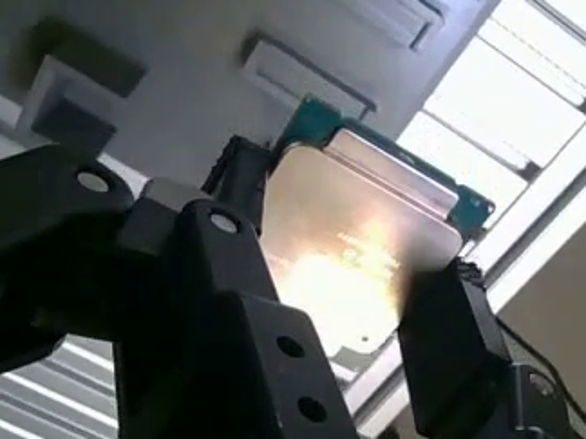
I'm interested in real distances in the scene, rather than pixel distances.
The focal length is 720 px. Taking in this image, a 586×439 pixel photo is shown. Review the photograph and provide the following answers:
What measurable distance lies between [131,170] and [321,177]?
220 millimetres

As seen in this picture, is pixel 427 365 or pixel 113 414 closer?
pixel 427 365

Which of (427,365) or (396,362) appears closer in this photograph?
(427,365)

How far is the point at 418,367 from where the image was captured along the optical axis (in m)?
0.141

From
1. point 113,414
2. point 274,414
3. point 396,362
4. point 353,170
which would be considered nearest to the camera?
point 274,414

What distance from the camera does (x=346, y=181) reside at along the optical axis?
13.7 cm

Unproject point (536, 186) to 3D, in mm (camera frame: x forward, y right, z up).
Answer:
(335, 115, 15)

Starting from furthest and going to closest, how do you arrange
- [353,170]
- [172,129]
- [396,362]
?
[396,362]
[172,129]
[353,170]

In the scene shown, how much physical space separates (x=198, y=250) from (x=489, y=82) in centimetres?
24.4

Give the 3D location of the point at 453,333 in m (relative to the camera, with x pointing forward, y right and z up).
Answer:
(0.136, 0.031, -0.022)

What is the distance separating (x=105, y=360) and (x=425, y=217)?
302 millimetres

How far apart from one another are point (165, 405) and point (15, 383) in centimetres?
36.1

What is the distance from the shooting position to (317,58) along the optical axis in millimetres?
304

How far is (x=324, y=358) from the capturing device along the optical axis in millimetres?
86

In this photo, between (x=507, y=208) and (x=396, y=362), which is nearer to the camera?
(x=507, y=208)

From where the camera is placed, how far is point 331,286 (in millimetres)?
149

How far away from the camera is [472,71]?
31.1 cm

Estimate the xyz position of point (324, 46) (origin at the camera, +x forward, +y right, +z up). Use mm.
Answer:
(301, 13, 72)

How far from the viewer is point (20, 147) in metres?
0.343

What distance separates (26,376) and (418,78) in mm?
275

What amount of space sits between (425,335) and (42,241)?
0.081m

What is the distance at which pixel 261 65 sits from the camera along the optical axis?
0.299m

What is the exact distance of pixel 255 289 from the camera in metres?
0.096
